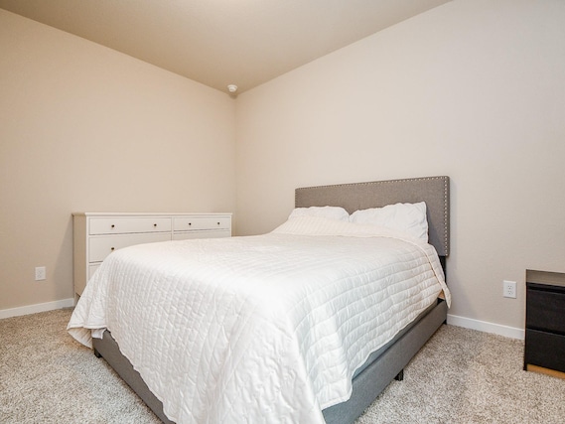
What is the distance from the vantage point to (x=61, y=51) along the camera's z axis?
2.48 meters

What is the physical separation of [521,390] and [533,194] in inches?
46.8

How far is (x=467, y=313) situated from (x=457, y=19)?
2177 mm

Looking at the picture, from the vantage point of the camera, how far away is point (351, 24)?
95.2 inches

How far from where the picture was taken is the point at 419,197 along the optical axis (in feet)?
7.33

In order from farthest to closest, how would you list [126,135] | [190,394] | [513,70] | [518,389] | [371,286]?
[126,135] → [513,70] → [518,389] → [371,286] → [190,394]

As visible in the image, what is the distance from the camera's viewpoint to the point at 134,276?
1240 millimetres

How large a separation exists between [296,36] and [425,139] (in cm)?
146

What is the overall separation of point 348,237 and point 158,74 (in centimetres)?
272

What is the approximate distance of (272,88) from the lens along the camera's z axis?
3430 millimetres

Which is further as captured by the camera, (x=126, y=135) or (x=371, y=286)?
(x=126, y=135)

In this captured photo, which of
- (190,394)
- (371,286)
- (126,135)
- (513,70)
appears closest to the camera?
(190,394)

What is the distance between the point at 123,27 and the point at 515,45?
3.00m

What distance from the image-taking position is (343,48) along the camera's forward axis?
278 centimetres

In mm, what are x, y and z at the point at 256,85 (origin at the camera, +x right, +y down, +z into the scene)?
(-332, -1605, 3600)

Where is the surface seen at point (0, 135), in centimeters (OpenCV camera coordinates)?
(-224, -61, 221)

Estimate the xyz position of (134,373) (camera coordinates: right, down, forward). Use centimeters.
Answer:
(-63, 69, 119)

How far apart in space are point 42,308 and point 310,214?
2.46 m

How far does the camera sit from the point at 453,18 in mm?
2142

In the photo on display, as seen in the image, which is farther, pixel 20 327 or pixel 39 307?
pixel 39 307

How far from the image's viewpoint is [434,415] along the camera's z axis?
1.16 m

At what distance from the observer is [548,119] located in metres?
1.81

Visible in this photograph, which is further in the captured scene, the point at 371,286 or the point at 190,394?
the point at 371,286
